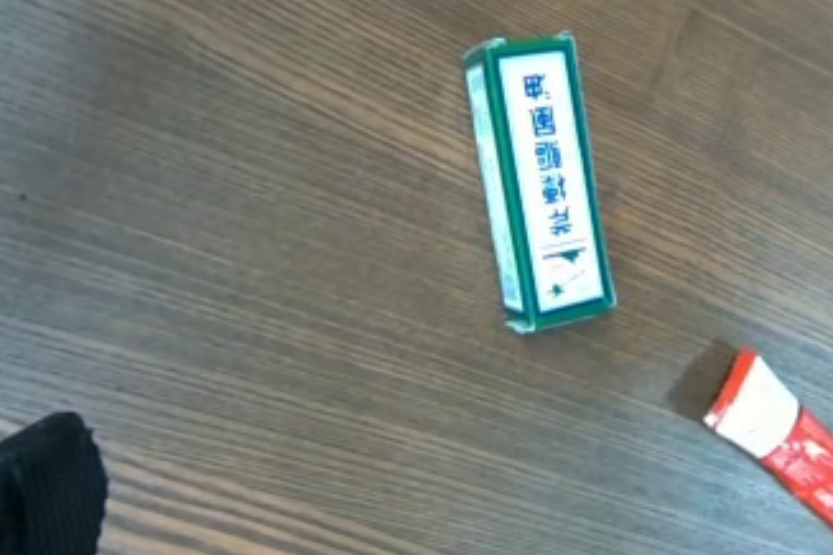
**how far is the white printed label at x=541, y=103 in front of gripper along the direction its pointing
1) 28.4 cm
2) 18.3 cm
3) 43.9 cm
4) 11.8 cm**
2)

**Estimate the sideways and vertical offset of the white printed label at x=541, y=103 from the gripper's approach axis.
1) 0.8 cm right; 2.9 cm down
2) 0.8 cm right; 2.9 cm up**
1)

